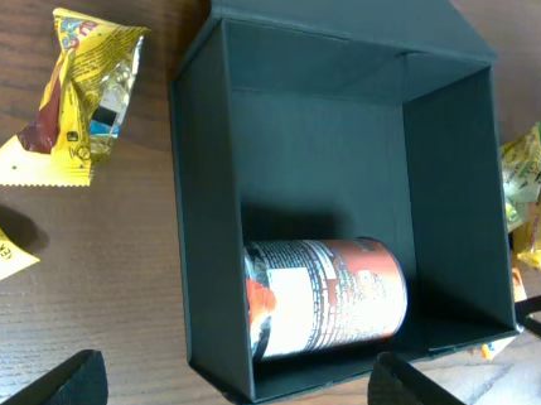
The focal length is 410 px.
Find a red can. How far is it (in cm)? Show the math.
Pixel: (325, 285)
Edges: (323, 241), (330, 347)
Apparent size = sqrt((330 - 323)**2 + (347 - 241)**2) = 106 px
Physical size ~ 5.8 cm
Depth = focal length * physical size / apparent size = 410 * 5.8 / 106 = 22.4 cm
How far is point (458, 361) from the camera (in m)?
0.350
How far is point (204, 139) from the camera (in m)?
0.214
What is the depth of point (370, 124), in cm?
32.3
